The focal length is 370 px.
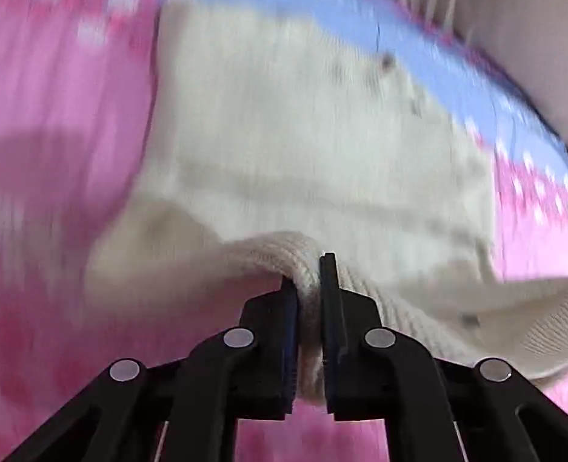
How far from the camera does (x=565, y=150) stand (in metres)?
0.739

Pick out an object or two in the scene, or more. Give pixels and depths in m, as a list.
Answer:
- cream knit sweater (300, 133): 0.388 m

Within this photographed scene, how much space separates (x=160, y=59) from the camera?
13.39 inches

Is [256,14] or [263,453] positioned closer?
[263,453]

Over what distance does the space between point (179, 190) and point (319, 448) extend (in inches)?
11.04

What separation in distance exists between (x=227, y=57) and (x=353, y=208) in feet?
0.701

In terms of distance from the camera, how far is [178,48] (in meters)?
0.345

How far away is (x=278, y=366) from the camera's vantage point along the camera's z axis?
7.8cm

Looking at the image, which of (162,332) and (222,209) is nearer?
(162,332)

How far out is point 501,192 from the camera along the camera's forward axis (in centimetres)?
58.1

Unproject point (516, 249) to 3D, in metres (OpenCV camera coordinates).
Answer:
(0.403, 0.047, 0.566)

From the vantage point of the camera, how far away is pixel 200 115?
1.116ft

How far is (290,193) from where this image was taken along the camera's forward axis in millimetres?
373

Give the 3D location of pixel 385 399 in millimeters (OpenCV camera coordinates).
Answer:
(20, 36, 70)

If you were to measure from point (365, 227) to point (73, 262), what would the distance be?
295mm

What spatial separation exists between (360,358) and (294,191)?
0.303 m

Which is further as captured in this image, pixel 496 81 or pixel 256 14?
pixel 496 81

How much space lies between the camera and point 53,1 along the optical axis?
0.301 m
